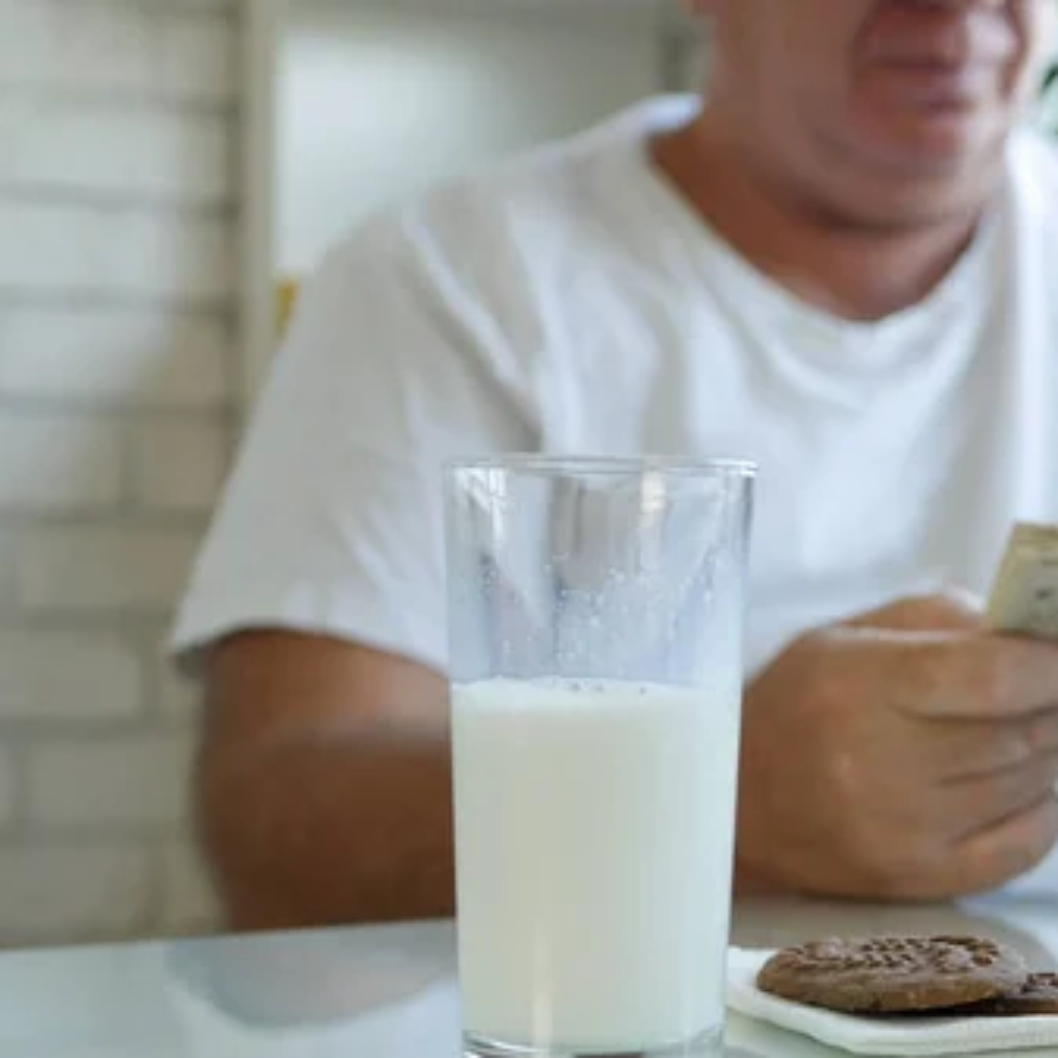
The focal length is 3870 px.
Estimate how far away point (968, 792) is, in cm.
127.7
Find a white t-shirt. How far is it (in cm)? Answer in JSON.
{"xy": [846, 419], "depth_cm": 158.9}
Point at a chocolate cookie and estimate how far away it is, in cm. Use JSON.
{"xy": [893, 974], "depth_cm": 98.4}
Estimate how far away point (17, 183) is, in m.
2.073
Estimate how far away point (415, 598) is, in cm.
147.9
